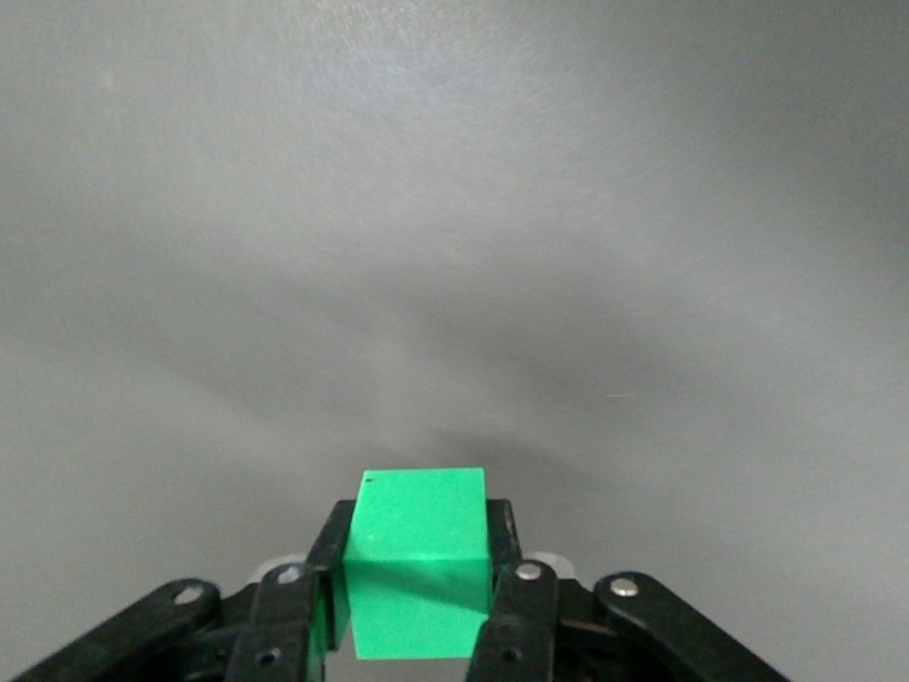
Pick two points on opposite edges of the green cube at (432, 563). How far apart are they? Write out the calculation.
Physical span ≈ 3.4 cm
Edges: (344, 566), (490, 562)
Span in the image = √((490 − 344)² + (566 − 562)²) = 146 px
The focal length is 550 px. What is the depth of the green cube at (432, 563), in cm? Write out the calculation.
Distance from the camera = focal length × physical span / span in the image = 550 × 3.4 / 146 = 12.8 cm
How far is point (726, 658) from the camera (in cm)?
9.0
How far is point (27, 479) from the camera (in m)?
0.253
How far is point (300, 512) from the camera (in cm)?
24.9
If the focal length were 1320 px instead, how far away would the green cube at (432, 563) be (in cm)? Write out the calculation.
Distance from the camera = focal length × physical span / span in the image = 1320 × 3.4 / 146 = 30.7 cm
